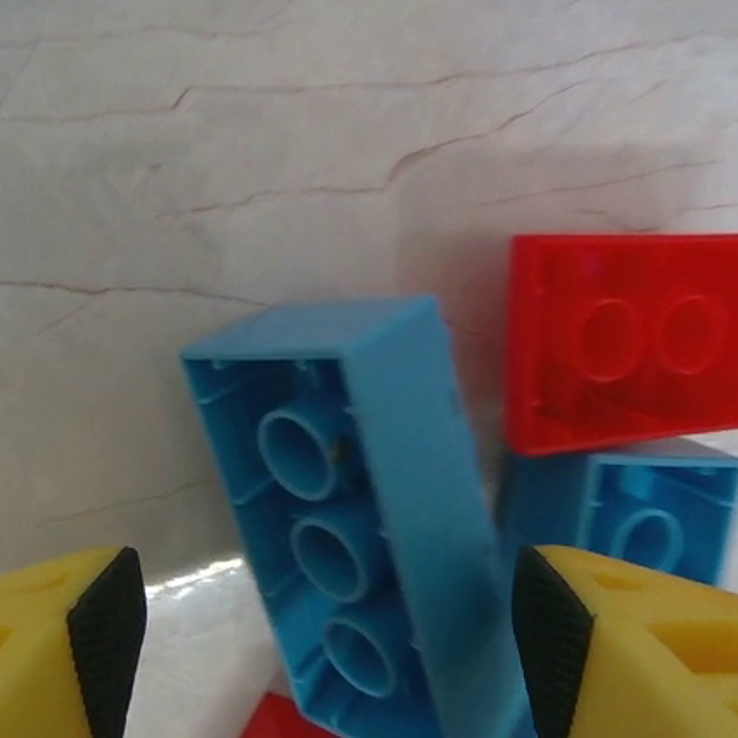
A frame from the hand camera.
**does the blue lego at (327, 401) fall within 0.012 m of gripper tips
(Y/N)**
N.

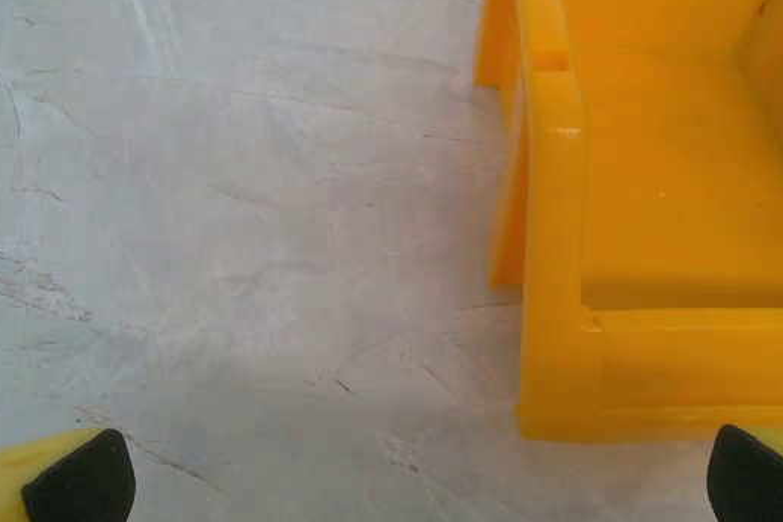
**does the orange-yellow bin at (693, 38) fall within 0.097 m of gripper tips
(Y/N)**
N.

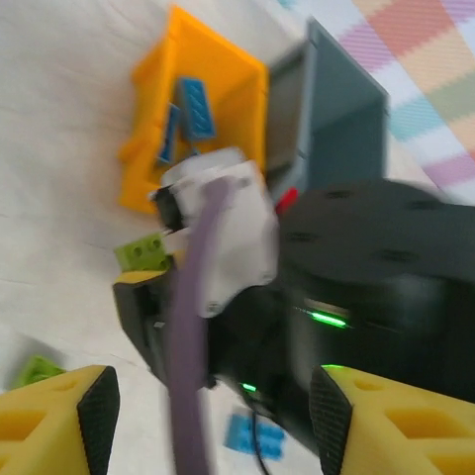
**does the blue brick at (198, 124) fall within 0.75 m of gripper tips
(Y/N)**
Y.

